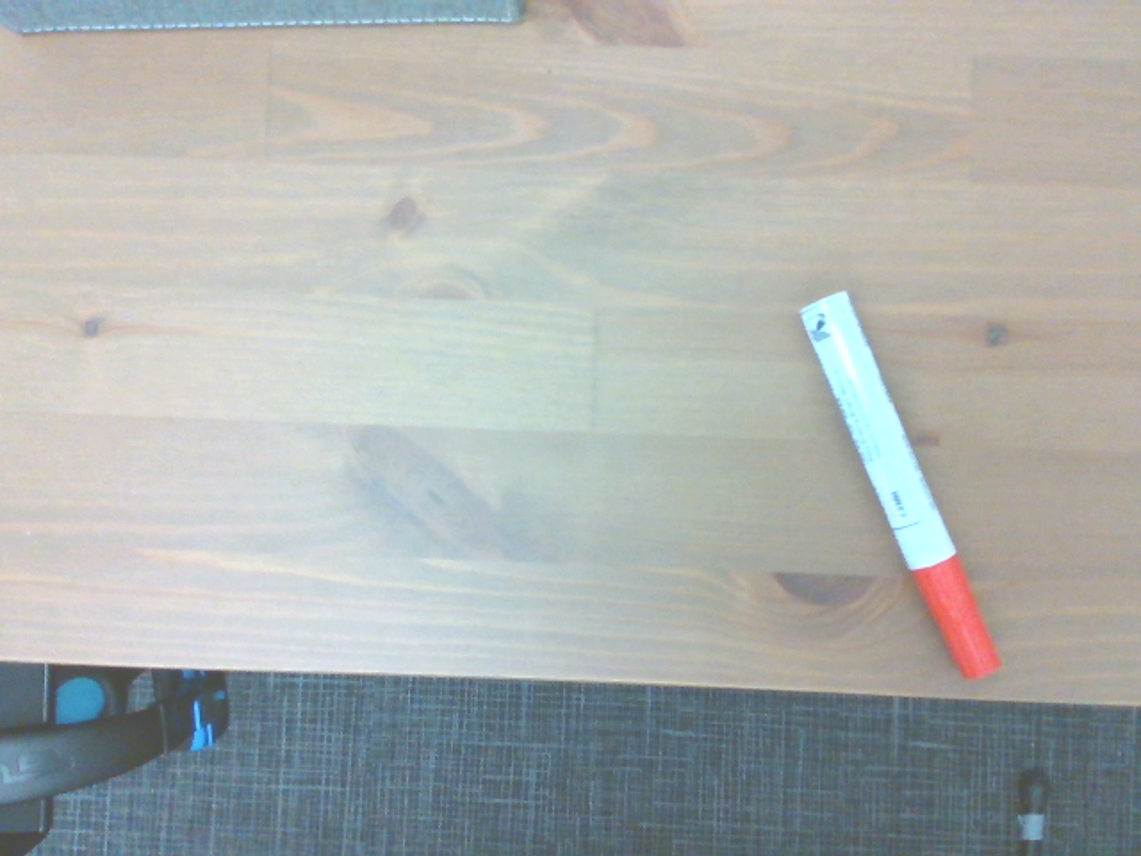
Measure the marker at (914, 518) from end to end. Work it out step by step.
Actual size ≈ 13.2 cm
Edge pixels: (821, 300), (981, 676)
Size in pixels = sqrt((981 - 821)^2 + (676 - 300)^2) = 409 px
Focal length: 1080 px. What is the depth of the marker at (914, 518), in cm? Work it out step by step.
Distance from the camera = focal length * actual size / size in pixels = 1080 * 13.2 / 409 = 34.9 cm
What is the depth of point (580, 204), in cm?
37.1
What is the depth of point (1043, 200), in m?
0.367
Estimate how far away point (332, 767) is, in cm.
111.5
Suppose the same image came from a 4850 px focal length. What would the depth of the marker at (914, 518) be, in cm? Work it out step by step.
Distance from the camera = focal length * actual size / size in pixels = 4850 * 13.2 / 409 = 156.5 cm
